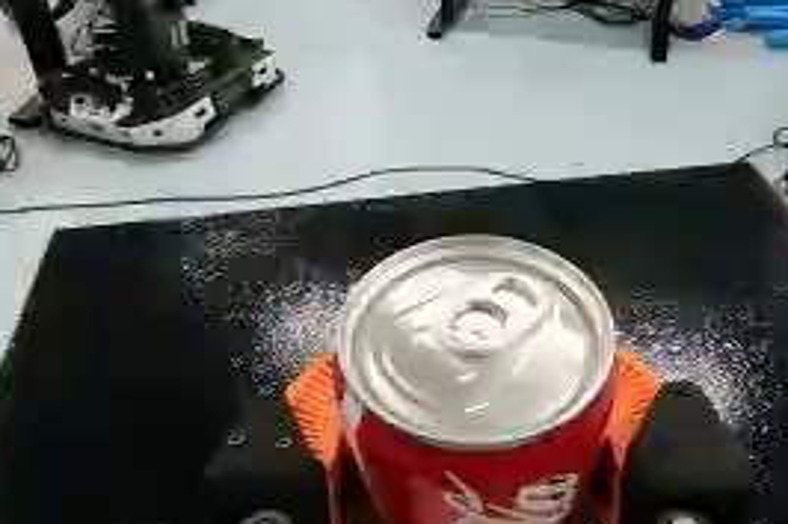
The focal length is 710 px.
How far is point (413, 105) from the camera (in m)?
2.328
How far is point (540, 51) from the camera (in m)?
2.703
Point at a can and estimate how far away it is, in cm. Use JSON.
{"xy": [472, 336], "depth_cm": 13.7}
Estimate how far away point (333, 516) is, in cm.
14.4
